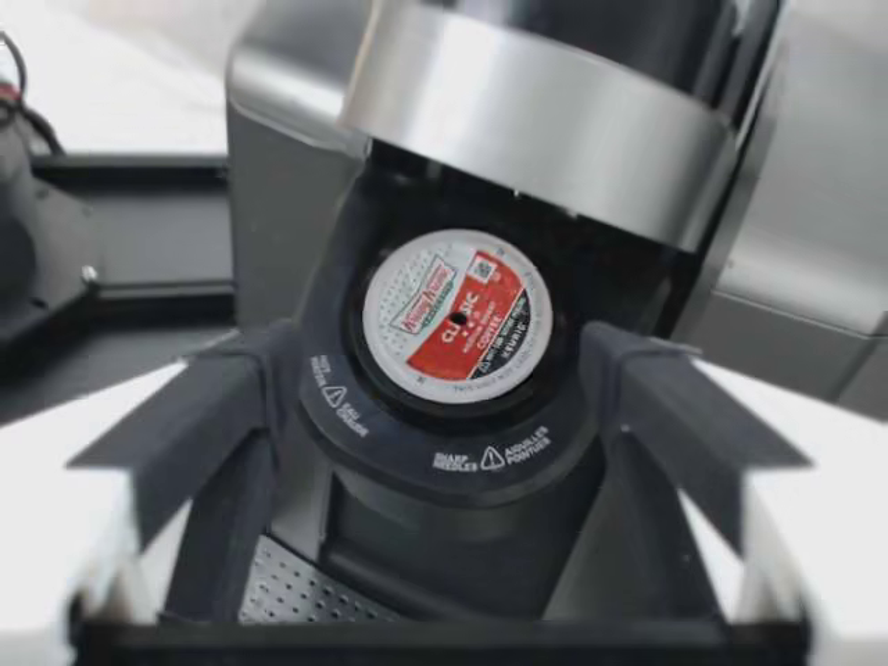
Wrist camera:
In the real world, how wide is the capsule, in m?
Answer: 0.051 m wide.
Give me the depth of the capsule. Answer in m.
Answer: That's 0.236 m.
